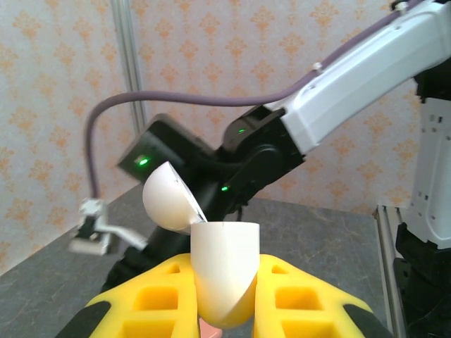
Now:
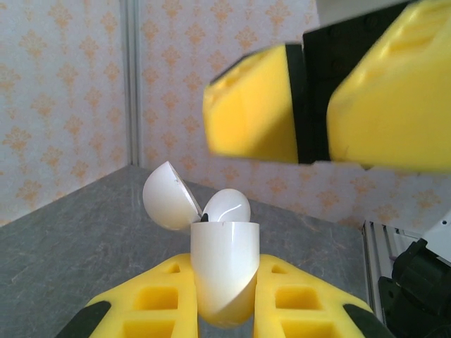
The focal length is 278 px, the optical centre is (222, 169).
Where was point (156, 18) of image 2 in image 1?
[150, 41]
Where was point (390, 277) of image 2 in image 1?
[403, 257]
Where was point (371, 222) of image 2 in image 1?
[384, 206]
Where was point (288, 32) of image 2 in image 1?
[275, 34]
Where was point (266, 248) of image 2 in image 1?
[279, 243]
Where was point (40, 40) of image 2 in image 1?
[50, 79]
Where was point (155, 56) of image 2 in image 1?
[155, 76]
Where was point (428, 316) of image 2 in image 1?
[440, 290]
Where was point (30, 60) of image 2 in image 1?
[44, 99]
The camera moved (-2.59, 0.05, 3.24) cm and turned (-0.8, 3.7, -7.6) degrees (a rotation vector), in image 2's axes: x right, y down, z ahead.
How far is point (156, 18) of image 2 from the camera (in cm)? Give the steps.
Match in image 1: (150, 41)
Lens distortion: small
Without the rotation = (150, 41) rotated by (0.8, -3.7, 7.6) degrees = (148, 24)
Disparity in x = 148 - 156 = -8 px, too small to triangulate
Estimated depth ≈ 75.3 cm
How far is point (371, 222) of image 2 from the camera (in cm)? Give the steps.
Match in image 1: (384, 206)
Lens distortion: small
Without the rotation = (384, 206) rotated by (0.8, -3.7, 7.6) degrees = (355, 220)
Disparity in x = 355 - 371 = -16 px
Pixels from centre = 355 - 222 = 133 px
Depth = (focal length * move right - pixels from centre * move ahead) / disparity = (278 * (-2.59) - 133 * 3.24) / (-16) = (-720.02 - 430.92) / (-16) = -1150.94 / (-16) = 71.9 cm
